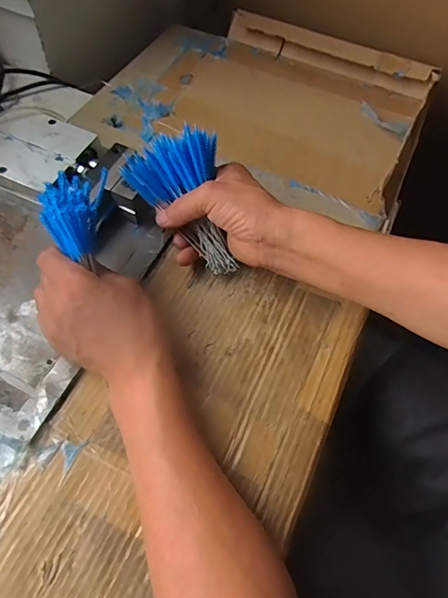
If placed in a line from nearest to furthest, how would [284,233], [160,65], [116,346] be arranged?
[116,346] < [284,233] < [160,65]

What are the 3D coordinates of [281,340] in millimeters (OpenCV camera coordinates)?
(54, 39, 411)

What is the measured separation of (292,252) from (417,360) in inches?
8.12

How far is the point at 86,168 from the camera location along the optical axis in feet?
1.496

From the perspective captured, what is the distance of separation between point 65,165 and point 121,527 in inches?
13.57

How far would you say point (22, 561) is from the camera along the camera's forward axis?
31.2 centimetres

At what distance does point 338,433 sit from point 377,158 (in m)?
0.338

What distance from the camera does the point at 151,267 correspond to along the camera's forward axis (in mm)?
439

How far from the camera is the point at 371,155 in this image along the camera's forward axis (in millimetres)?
549

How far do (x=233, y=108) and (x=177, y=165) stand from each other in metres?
0.232

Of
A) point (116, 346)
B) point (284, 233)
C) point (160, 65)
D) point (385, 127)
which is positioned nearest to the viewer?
point (116, 346)

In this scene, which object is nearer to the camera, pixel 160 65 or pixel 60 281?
pixel 60 281

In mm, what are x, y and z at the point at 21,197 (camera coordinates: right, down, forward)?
(-215, -108, 460)

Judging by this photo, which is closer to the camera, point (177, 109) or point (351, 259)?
point (351, 259)

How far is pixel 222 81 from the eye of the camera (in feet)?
2.001

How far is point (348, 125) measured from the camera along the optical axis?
22.62 inches

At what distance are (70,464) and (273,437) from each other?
0.165m

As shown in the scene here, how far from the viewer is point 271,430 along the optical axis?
1.211 ft

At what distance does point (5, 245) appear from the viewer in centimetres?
44.4

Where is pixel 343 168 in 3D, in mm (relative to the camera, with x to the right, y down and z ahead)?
(146, -160, 532)

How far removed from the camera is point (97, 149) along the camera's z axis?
0.490 meters

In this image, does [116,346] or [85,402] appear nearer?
[116,346]

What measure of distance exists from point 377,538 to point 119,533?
22.9 cm
